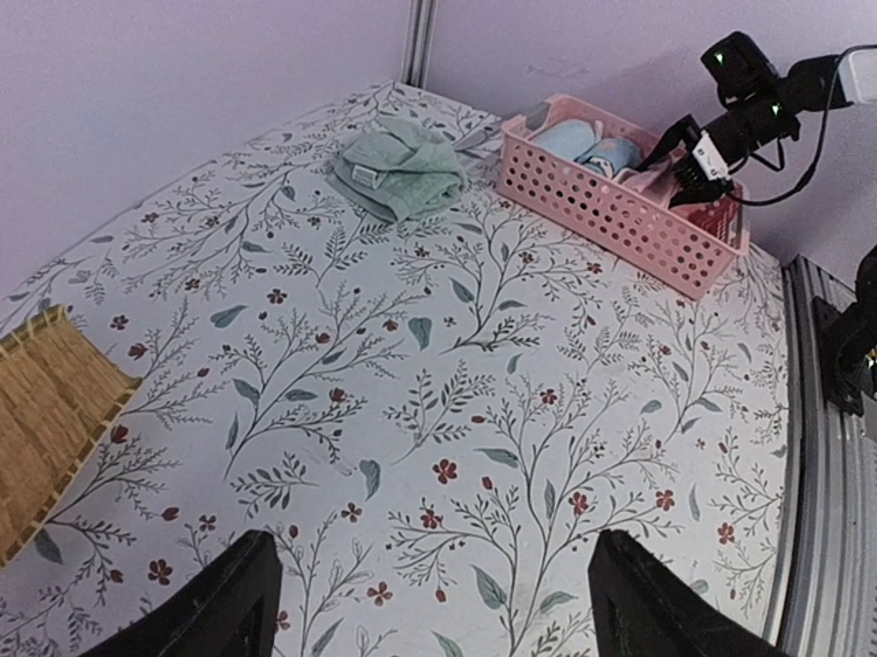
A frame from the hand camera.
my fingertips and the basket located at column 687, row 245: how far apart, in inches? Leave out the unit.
17.5
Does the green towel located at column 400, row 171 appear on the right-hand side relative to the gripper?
No
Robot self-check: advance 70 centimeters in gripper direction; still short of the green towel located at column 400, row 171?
No
